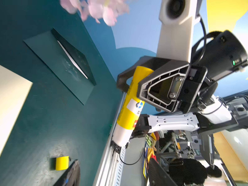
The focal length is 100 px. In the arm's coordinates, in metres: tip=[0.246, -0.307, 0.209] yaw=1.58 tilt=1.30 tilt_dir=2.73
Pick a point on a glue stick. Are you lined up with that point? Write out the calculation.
Glue stick: at (129, 111)
Where the gripper would land if lowered vertically: (23, 168)
Offset right in the image ≈ 0.015 m
Offset up in the image ≈ 0.049 m
Image right, in the arm's axes = (cos(yaw), sin(yaw)) = (cos(1.58), sin(1.58)) = (-0.009, 1.000)
Image up, in the arm's axes = (-sin(yaw), cos(yaw)) = (-1.000, -0.009)
Move = offset right × image right + offset up × image up = 0.015 × (-0.009, 1.000) + 0.049 × (-1.000, -0.009) = (-0.049, 0.015) m
Goal = tip + move = (0.246, -0.307) + (-0.049, 0.015) = (0.197, -0.292) m
Length of the move = √((-0.049)² + 0.015²) = 0.051 m
Lined up (within 0.02 m)? 0.051 ≥ 0.02, so no
